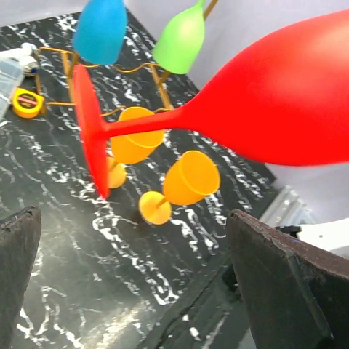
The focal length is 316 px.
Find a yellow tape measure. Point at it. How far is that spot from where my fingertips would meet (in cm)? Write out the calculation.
Where the fingertips would meet: at (131, 214), depth: about 14.9 cm
Yellow tape measure: at (27, 103), depth: about 63.0 cm
Forward = object depth - fingertip depth = 63.0 - 14.9 = 48.1 cm
Right of the fingertips: about -21.8 cm
Down from the fingertips: about -16.8 cm
Total distance = sqrt(forward^2 + right^2 + down^2) = sqrt(48.1^2 + (-21.8)^2 + (-16.8)^2) = 55.4 cm
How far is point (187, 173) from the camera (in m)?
0.581
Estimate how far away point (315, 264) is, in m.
0.080
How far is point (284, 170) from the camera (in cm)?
88.2
